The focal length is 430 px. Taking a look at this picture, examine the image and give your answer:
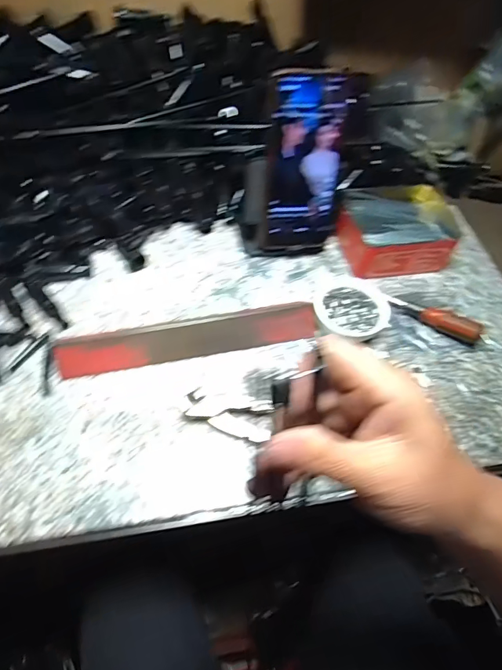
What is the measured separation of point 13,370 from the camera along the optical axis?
0.39 metres

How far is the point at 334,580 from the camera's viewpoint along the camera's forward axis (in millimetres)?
467

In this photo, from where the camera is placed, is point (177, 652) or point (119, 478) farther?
point (177, 652)

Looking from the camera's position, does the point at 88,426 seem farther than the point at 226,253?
No

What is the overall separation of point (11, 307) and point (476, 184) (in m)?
0.71

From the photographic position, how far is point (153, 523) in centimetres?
32.9

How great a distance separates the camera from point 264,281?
19.66 inches

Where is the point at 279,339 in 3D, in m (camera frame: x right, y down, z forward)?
(0.027, 0.008, 0.447)

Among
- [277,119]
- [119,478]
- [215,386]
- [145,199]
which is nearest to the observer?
[119,478]

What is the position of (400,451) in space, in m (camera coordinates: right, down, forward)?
(0.066, 0.054, 0.194)

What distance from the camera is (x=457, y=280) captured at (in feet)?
1.78

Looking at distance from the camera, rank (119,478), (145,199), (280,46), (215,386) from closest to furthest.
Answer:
(119,478) → (215,386) → (145,199) → (280,46)

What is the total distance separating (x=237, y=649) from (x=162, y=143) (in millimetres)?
581

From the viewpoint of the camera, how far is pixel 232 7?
60.6 cm

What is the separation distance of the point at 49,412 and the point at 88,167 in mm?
293

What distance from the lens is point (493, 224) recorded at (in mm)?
649

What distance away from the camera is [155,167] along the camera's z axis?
0.53 m

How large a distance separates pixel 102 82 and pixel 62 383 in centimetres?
37.0

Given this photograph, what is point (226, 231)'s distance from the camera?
545 mm

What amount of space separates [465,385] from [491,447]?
0.07 m

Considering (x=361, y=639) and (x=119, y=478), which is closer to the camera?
(x=119, y=478)

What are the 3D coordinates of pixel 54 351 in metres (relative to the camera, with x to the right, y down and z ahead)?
(-0.194, 0.018, 0.405)

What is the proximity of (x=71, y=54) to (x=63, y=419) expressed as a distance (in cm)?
46.0
